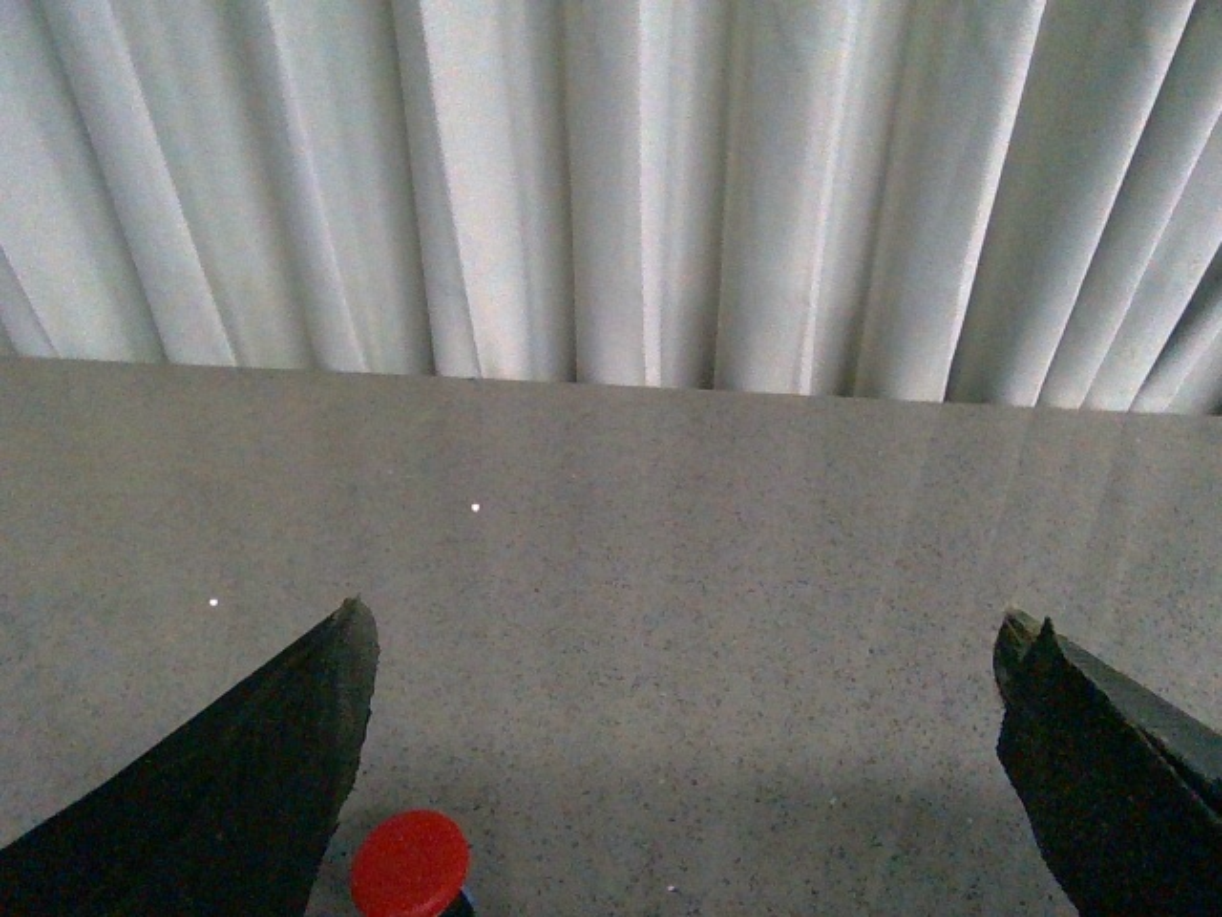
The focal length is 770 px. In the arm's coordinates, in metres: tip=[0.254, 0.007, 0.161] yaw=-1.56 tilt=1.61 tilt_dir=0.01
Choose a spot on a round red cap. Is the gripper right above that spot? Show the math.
Round red cap: pixel (411, 866)
Where the gripper would land: below the picture
Offset right in the picture: about -0.070 m
Offset up in the picture: about 0.079 m
Picture right, in the arm's axes = (cos(yaw), sin(yaw)) = (cos(-1.56), sin(-1.56)) = (0.011, -1.000)
Picture up, in the arm's axes = (-sin(yaw), cos(yaw)) = (1.000, 0.011)
Move = offset right * picture right + offset up * picture up = -0.070 * (0.011, -1.000) + 0.079 * (1.000, 0.011) = (0.078, 0.071) m
Target = tip + move = (0.254, 0.007) + (0.078, 0.071) = (0.332, 0.078) m
Length of the move = sqrt(0.078^2 + 0.071^2) = 0.105 m
Lined up (within 0.02 m)? 0.105 >= 0.02, so no
